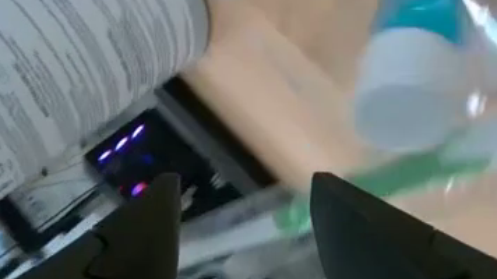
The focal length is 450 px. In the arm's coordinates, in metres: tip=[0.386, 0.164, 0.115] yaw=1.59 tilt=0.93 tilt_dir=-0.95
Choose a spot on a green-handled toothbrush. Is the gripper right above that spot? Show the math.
Green-handled toothbrush: pixel (406, 177)
Spot straight below the gripper: (468, 1)
Error right in the image ~ 0.025 m (as if seen from straight overhead; perspective puts the point's pixel left of the landing spot)
Error up in the image ~ -0.007 m
Image right, in the arm's axes = (cos(yaw), sin(yaw)) = (cos(1.59), sin(1.59)) = (-0.019, 1.000)
Image up, in the arm's axes = (-sin(yaw), cos(yaw)) = (-1.000, -0.019)
Move = error right * image right + error up * image up = 0.025 * (-0.019, 1.000) + (-0.007) * (-1.000, -0.019) = (0.007, 0.025) m
New position = tip + move = (0.386, 0.164) + (0.007, 0.025) = (0.393, 0.189) m
Distance to move = sqrt(0.007**2 + 0.025**2) = 0.026 m
Lined up (within 0.02 m)? 0.026 >= 0.02, so no
